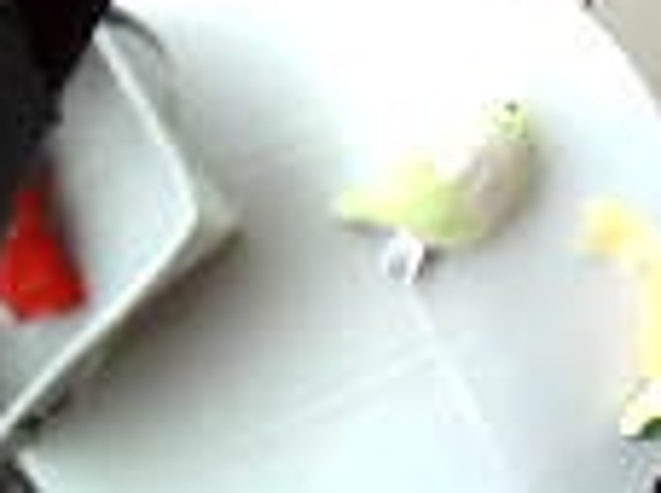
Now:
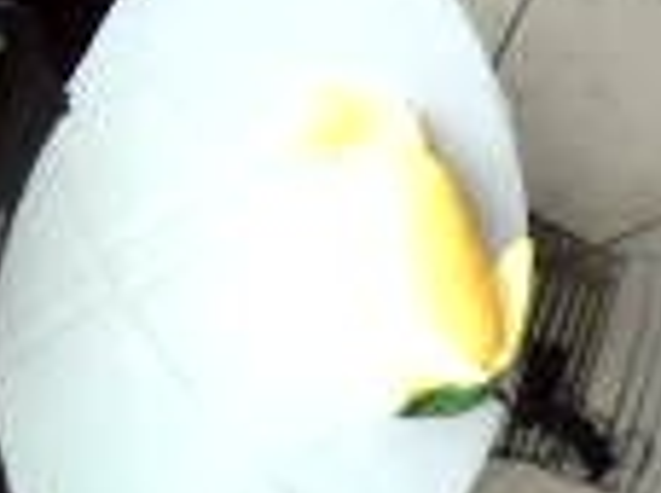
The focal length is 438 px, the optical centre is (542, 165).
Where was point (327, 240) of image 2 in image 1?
[594, 314]
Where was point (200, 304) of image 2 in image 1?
[509, 357]
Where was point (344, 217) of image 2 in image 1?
[605, 299]
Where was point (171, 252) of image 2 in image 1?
[492, 319]
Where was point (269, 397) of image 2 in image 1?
[544, 424]
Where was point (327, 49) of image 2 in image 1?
[597, 178]
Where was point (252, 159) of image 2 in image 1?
[552, 255]
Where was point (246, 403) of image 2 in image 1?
[528, 429]
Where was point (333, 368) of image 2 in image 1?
[587, 403]
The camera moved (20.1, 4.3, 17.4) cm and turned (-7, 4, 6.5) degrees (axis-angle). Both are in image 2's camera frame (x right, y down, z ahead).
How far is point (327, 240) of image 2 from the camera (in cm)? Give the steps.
Same point in image 1: (594, 314)
Lens distortion: too large to triangulate
Estimated depth ≈ 30.9 cm
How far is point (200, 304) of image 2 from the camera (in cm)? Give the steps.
Same point in image 1: (509, 357)
Lens distortion: too large to triangulate
Estimated depth ≈ 25.3 cm
